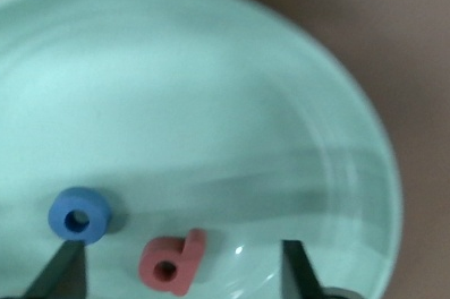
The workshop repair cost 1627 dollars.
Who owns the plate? Can't tell from the photo
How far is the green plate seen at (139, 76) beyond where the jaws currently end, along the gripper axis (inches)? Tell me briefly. I'd say 0.3 in.
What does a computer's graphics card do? It processes and produces the images shown on a display.
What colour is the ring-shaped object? Blue
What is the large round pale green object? A plate or shallow dish
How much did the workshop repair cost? The workshop repair cost 1627 dollars.
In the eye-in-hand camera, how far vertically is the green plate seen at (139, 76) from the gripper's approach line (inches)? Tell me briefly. 2.7 in up in the wrist view.
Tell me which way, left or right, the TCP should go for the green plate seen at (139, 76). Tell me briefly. The green plate seen at (139, 76)? left.
